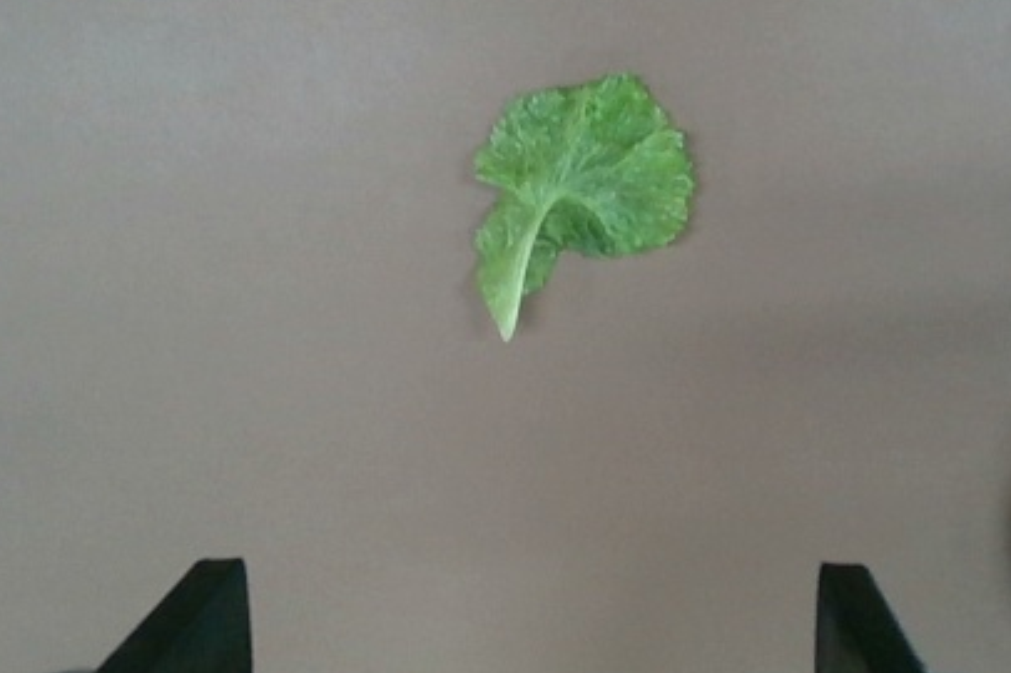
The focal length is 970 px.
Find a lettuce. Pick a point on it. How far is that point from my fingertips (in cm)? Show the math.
Where the fingertips would meet: pixel (532, 617), depth ≈ 16.4 cm
Lettuce: pixel (588, 165), depth ≈ 58.7 cm
Ahead = object depth - fingertip depth = 58.7 - 16.4 = 42.3 cm
Right of the fingertips ≈ 0.8 cm
Down from the fingertips ≈ -11.5 cm
Straight-line distance = sqrt(ahead^2 + right^2 + down^2) = sqrt(42.3^2 + 0.8^2 + (-11.5)^2) = 43.8 cm
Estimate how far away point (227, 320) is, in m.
0.61
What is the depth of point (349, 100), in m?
0.59
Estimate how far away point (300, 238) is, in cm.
60.5
